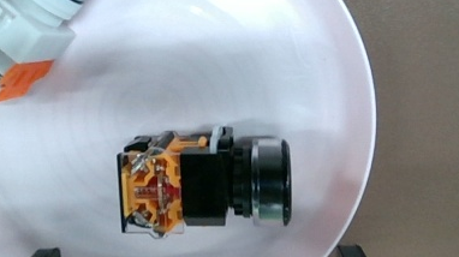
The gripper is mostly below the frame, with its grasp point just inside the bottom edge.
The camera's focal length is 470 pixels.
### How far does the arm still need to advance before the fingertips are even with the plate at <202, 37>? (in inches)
About 1.6 in, forward only.

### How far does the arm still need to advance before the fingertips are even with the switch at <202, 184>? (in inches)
About 0.7 in, forward only.

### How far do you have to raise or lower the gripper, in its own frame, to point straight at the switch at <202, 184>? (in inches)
Move 0.8 in up.

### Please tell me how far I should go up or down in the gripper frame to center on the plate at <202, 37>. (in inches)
Move the gripper 3.0 in up.

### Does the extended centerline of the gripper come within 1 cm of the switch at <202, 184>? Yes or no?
No.

